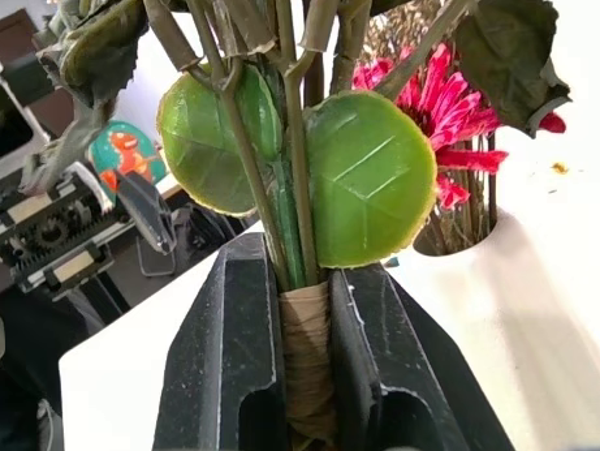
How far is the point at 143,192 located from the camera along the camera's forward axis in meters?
0.221

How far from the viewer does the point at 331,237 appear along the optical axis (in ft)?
0.265

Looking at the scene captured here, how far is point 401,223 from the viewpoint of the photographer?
7.9cm

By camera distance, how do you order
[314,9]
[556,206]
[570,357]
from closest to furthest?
[314,9] < [570,357] < [556,206]

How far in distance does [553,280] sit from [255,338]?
0.361m

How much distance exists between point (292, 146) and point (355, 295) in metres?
0.024

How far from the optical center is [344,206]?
79 millimetres

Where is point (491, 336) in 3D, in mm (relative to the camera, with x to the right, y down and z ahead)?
(124, 73, 352)

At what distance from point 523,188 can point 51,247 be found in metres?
0.422

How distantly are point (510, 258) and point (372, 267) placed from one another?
361 mm

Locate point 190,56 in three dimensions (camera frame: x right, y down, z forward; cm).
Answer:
(-1.8, -2.8, 8.3)

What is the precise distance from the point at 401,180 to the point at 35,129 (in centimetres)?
21.7

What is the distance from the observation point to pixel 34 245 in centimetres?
23.5

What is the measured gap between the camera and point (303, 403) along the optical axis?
79mm

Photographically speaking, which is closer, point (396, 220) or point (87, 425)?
point (396, 220)

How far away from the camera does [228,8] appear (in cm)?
7.8

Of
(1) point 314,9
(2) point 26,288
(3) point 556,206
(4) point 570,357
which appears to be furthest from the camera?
(3) point 556,206

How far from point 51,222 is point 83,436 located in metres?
0.329

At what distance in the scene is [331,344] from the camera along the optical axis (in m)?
0.082

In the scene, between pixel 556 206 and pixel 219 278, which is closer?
pixel 219 278

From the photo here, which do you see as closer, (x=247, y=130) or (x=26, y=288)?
(x=247, y=130)

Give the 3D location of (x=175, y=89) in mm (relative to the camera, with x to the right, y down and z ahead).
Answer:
(-22, -24, 86)

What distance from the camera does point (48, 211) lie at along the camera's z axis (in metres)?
0.231
